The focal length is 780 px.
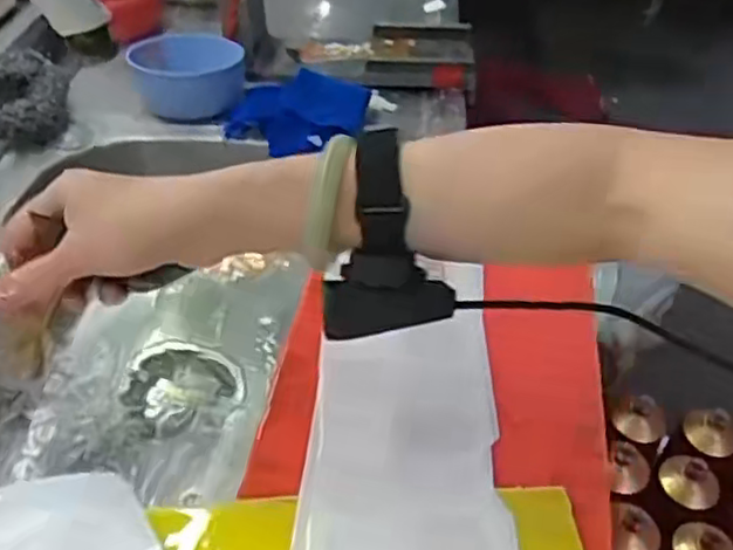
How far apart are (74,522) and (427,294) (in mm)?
224

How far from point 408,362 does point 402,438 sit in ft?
0.178

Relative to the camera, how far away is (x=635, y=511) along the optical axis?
0.916 meters

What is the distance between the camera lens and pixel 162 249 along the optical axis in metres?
0.430

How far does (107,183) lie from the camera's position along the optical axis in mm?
447

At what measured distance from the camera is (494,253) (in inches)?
16.19

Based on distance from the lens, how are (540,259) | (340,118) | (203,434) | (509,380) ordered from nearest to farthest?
(540,259) → (509,380) → (203,434) → (340,118)

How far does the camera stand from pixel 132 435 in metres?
0.579

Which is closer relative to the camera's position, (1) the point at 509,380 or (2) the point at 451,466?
(2) the point at 451,466

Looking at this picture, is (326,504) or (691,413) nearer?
(326,504)

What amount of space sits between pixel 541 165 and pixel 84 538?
1.004 feet

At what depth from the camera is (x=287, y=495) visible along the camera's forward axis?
440 mm

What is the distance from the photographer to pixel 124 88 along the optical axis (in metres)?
0.767

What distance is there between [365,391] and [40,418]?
254 millimetres

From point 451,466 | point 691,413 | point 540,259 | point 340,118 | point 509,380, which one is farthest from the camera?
point 691,413

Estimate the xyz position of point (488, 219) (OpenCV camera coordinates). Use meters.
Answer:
(0.064, -0.029, 0.397)

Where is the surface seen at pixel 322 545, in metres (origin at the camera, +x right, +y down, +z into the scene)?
(-0.021, 0.141, 0.408)

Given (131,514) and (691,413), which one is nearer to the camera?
(131,514)

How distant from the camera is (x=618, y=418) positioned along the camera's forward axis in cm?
105.6

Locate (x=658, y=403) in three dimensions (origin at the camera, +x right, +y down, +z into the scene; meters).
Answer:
(0.407, 0.178, 1.051)

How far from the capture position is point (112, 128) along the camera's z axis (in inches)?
30.28

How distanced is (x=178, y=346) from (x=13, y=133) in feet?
0.804

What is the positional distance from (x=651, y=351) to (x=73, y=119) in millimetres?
720
